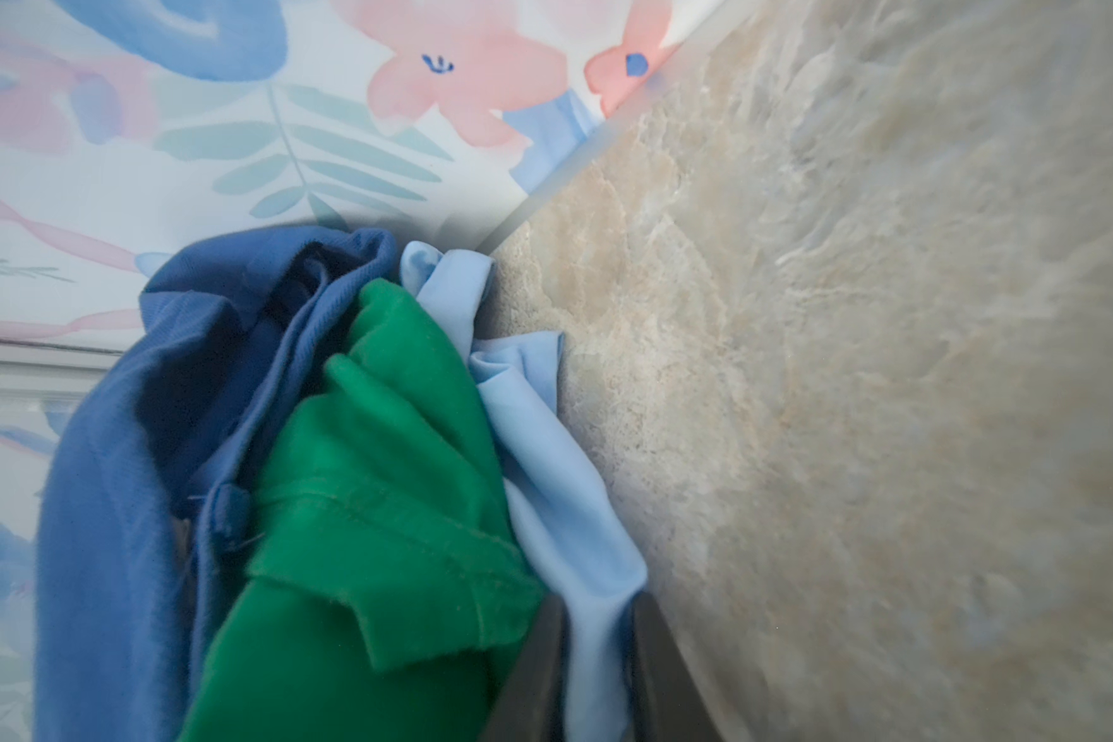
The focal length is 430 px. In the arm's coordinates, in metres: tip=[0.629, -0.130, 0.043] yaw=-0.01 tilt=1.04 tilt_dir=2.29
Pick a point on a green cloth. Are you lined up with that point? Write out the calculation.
Green cloth: pixel (373, 635)
Spot straight below the gripper: (594, 615)
Error right in the picture ≈ -0.020 m
Error up in the picture ≈ 0.001 m
Picture right, in the arm's axes = (cos(yaw), sin(yaw)) = (cos(-0.01), sin(-0.01)) = (1.000, -0.010)
Picture up, in the arm's axes = (-sin(yaw), cos(yaw)) = (0.010, 1.000)
Move = error right × picture right + error up × picture up = -0.020 × (1.000, -0.010) + 0.001 × (0.010, 1.000) = (-0.020, 0.001) m
Goal = tip + move = (0.629, -0.130) + (-0.020, 0.001) = (0.609, -0.129) m
Length of the move = √((-0.020)² + 0.001²) = 0.02002 m
Lined up (within 0.02 m)? 0.02002 ≥ 0.02, so no
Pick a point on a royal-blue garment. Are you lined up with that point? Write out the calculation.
Royal-blue garment: pixel (170, 435)
Spot straight below the gripper: (594, 615)
Error right in the picture ≈ -0.116 m
Error up in the picture ≈ 0.042 m
Picture right, in the arm's axes = (cos(yaw), sin(yaw)) = (cos(-0.01), sin(-0.01)) = (1.000, -0.010)
Picture up, in the arm's axes = (-sin(yaw), cos(yaw)) = (0.010, 1.000)
Move = error right × picture right + error up × picture up = -0.116 × (1.000, -0.010) + 0.042 × (0.010, 1.000) = (-0.116, 0.043) m
Goal = tip + move = (0.629, -0.130) + (-0.116, 0.043) = (0.513, -0.087) m
Length of the move = √((-0.116)² + 0.043²) = 0.124 m
Lined up (within 0.02 m)? 0.124 ≥ 0.02, so no
